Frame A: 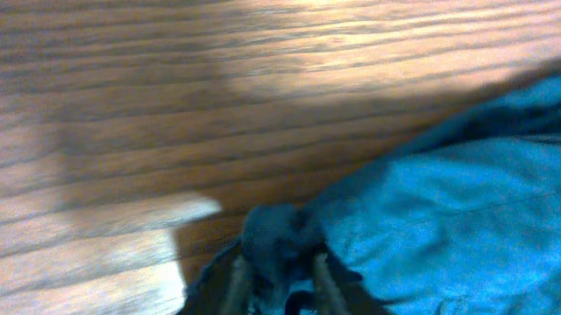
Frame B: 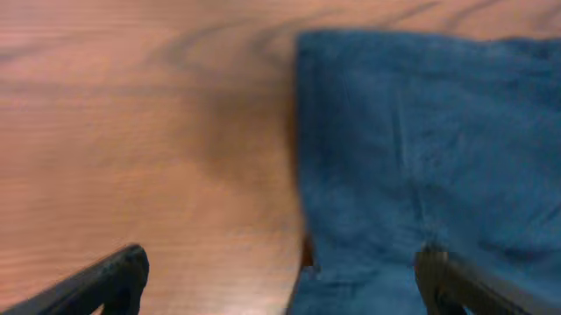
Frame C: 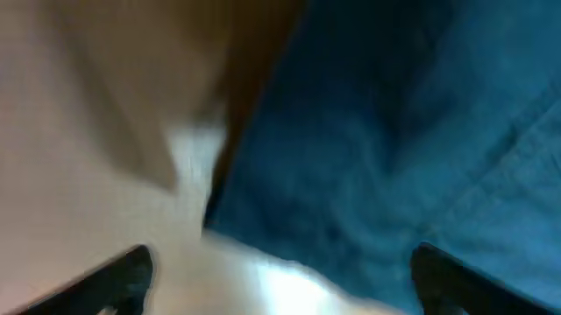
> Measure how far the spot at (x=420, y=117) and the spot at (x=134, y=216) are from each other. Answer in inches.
4.8
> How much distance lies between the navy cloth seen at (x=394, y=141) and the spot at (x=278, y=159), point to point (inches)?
1.9
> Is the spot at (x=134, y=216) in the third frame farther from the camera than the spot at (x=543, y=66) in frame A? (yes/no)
No.
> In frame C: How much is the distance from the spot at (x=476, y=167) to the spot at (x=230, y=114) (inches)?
4.2
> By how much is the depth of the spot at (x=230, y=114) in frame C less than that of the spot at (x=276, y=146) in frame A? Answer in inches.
1.0
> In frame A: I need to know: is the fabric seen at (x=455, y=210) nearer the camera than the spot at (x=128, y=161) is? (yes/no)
No.
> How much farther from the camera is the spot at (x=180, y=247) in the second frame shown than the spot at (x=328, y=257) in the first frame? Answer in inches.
6.5
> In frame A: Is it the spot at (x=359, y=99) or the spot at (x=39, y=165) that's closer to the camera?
spot at (x=39, y=165)
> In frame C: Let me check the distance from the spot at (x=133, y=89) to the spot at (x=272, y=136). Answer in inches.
2.0
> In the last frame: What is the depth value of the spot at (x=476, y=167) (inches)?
4.8
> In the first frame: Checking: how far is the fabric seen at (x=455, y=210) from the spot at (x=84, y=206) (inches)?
6.4
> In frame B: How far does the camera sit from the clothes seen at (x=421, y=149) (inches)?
10.7
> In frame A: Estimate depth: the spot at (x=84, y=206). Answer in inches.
4.1
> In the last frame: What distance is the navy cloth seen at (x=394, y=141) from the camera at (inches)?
4.5
